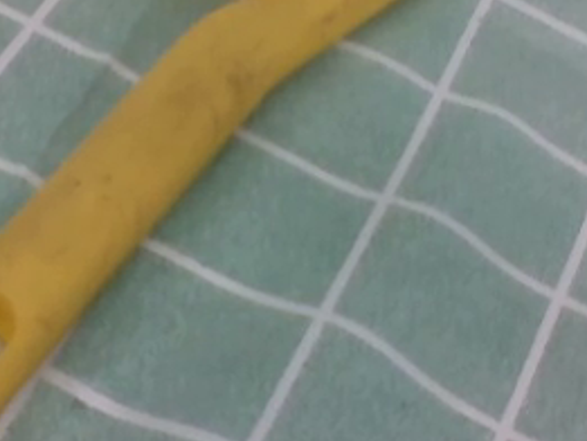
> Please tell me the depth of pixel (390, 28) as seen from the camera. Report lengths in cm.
35
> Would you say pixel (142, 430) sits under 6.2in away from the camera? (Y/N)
N
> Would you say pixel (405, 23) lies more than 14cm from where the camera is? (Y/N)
Y
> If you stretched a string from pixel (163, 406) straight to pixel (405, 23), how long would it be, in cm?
13
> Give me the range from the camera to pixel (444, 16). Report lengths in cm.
35
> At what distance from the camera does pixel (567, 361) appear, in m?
0.31
